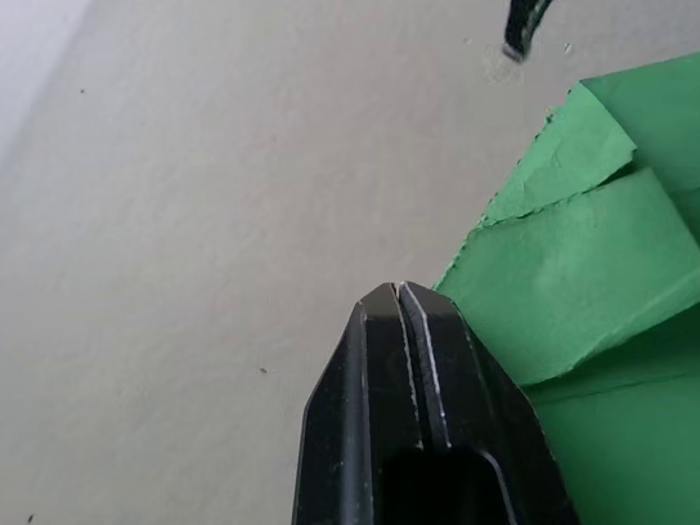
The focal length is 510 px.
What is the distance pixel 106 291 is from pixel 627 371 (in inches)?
4.20

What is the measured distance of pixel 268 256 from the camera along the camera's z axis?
0.369 ft

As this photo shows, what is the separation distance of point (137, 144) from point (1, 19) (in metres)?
0.083

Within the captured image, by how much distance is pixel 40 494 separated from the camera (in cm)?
9.7

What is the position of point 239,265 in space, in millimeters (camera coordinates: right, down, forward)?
(-24, 1, 113)

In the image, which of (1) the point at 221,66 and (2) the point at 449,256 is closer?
(2) the point at 449,256

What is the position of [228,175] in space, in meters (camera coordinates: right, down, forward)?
(-0.030, -0.021, 0.124)

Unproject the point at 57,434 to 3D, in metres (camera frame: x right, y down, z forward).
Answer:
(-0.059, 0.035, 0.101)

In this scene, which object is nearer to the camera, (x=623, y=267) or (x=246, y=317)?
(x=623, y=267)

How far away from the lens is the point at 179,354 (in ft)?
0.345

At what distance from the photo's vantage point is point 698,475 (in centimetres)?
7.5

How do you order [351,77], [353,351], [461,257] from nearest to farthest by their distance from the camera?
[353,351] < [461,257] < [351,77]

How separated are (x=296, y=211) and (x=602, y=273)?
0.213 ft

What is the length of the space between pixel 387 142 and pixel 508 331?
0.179 feet

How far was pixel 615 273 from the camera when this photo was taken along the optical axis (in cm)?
8.6

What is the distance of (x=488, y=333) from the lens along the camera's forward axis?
9.2 cm

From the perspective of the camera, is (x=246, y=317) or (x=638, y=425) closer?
(x=638, y=425)

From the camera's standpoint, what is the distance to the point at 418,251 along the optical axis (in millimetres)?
106

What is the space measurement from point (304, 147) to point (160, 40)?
64 millimetres

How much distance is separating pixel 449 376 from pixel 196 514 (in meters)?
0.058

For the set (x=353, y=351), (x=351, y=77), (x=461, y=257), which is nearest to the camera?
(x=353, y=351)

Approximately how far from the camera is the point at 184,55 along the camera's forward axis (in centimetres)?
14.6

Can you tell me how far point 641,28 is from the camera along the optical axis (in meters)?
0.120
